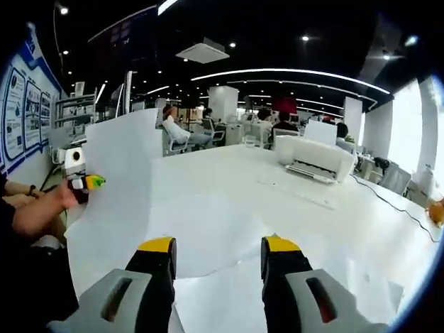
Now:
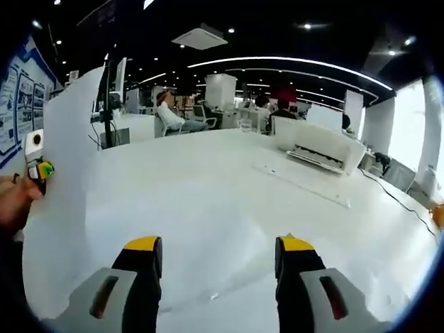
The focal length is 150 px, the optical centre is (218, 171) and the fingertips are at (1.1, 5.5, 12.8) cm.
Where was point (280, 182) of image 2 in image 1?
[279, 193]
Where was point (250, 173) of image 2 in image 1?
[255, 186]
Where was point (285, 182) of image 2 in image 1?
[284, 193]
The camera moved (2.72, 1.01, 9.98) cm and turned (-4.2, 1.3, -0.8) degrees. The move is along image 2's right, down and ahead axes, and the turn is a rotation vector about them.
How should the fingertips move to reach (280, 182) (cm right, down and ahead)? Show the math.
Same point in image 1: (279, 193)
Lens distortion: small
With the camera's turn undone = (279, 193) rotated by (4.2, -1.3, 0.8) degrees = (274, 183)
Parallax in x = 274 - 280 = -6 px, too small to triangulate
Estimated depth ≈ 33.9 cm
Right of the camera ≈ 15.1 cm
Down from the camera ≈ 2.6 cm
From the fingertips = (right, down, depth) - fingertips = (15.1, 2.6, 33.9) - (1.1, 5.5, 12.8) = (14.0, -2.9, 21.1) cm
Between the fingers? no
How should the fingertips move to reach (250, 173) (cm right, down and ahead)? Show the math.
Same point in image 1: (255, 186)
Lens distortion: small
With the camera's turn undone = (255, 186) rotated by (4.2, -1.3, 0.8) degrees = (251, 175)
Parallax in y = 175 - 173 = 2 px, too small to triangulate
Estimated depth ≈ 37.0 cm
Right of the camera ≈ 8.0 cm
Down from the camera ≈ 0.6 cm
From the fingertips = (right, down, depth) - fingertips = (8.0, 0.6, 37.0) - (1.1, 5.5, 12.8) = (6.9, -4.9, 24.2) cm
Between the fingers? no
